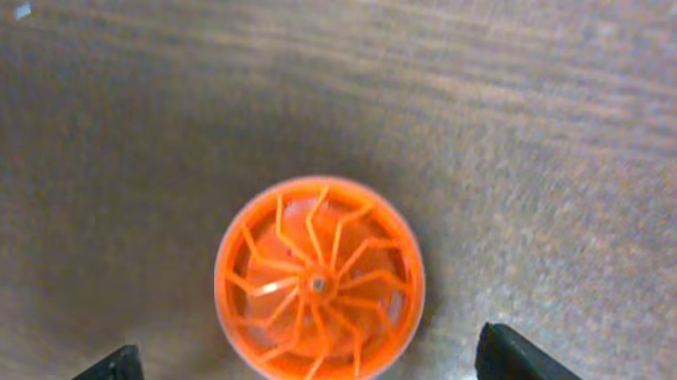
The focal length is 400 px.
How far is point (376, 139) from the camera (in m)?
0.12
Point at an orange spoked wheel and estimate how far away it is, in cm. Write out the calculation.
Position in the image: (319, 279)
Edge pixels: (215, 284), (425, 284)
Apparent size = 425 − 215 = 210 px
Real size ≈ 5.1 cm
Depth = focal length × real size / apparent size = 400 × 5.1 / 210 = 9.7 cm
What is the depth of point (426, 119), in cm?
12.3
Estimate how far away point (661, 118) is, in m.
0.12
